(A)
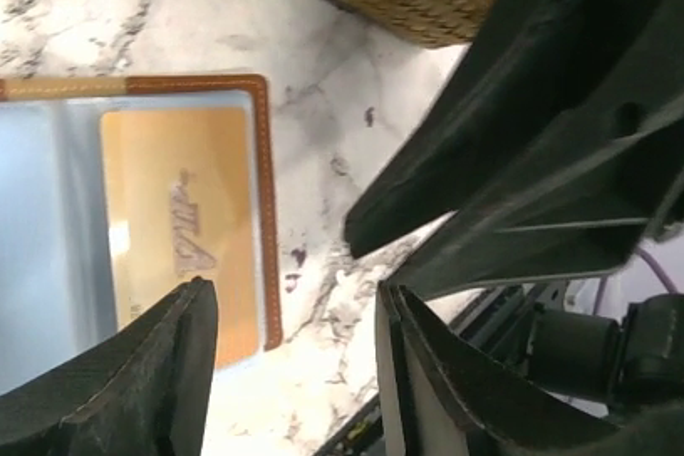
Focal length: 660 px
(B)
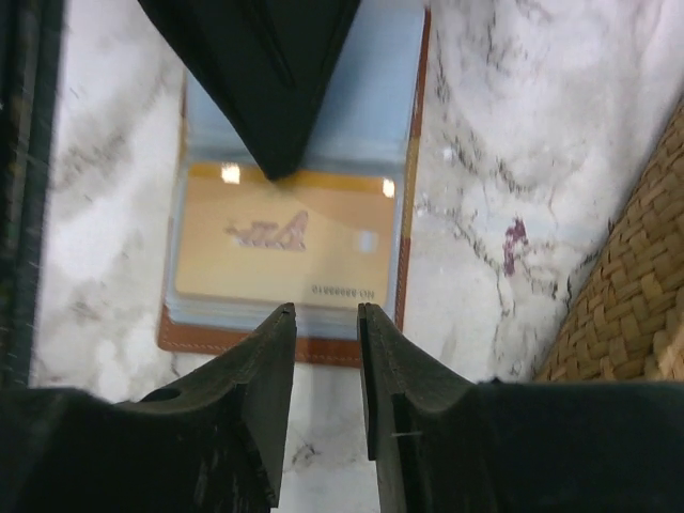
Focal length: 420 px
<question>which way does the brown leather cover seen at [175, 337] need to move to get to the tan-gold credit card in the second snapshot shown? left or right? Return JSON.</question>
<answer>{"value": "right"}</answer>
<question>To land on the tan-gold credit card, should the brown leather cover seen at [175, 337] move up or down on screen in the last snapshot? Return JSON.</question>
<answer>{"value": "up"}</answer>
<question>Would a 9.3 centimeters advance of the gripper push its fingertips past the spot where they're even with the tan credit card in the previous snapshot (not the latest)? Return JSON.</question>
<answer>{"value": true}</answer>
